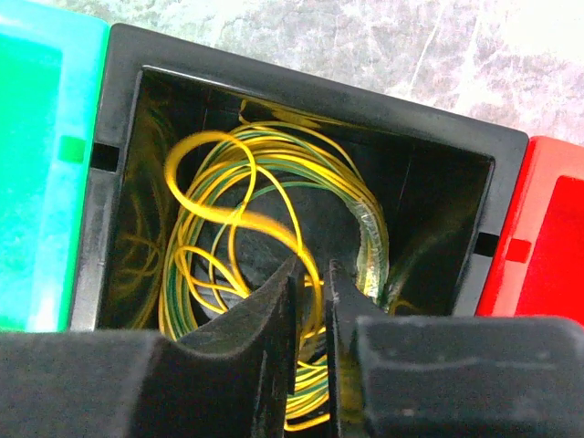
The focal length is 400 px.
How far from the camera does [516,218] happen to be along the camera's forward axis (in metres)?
0.112

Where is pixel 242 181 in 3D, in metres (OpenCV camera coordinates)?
(-0.022, -0.017, 0.180)

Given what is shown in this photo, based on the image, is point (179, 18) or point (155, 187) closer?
point (155, 187)

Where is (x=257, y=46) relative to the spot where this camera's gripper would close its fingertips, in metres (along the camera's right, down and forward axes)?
(-0.024, -0.097, 0.032)

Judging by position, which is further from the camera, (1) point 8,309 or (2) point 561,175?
(1) point 8,309

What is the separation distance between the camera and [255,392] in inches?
2.52

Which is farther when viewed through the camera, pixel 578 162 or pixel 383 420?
pixel 578 162

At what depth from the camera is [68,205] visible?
0.114 m

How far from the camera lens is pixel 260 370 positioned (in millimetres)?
68

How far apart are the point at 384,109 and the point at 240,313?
6.7 cm

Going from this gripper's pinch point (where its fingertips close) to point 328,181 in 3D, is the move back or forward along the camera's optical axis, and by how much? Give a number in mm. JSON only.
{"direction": "forward", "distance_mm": 24}

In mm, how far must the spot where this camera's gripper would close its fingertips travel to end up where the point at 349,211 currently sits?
49

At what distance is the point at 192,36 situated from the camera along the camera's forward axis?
0.181 m

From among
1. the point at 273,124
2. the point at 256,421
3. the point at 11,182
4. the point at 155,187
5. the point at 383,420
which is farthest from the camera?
the point at 11,182

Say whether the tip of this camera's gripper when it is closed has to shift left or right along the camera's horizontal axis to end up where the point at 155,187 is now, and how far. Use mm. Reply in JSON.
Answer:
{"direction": "left", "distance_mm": 55}

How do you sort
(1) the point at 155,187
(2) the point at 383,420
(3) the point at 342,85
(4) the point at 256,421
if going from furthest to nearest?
(1) the point at 155,187 > (3) the point at 342,85 > (4) the point at 256,421 > (2) the point at 383,420

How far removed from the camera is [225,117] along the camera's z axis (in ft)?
0.585

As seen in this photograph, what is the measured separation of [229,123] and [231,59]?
7.4 centimetres

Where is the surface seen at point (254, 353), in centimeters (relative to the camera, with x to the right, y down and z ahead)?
(-0.6, 2.2, 6.4)

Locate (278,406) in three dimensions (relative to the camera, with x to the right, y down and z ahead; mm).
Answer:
(-3, 43, 90)

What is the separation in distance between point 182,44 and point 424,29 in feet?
0.405

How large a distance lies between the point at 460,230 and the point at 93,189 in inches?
4.28

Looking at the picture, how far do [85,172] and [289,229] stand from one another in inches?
3.79

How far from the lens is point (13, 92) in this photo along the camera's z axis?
18.4 cm

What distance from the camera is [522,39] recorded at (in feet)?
0.586

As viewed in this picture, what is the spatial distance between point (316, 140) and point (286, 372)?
0.105 metres

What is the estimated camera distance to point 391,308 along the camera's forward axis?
0.171 meters
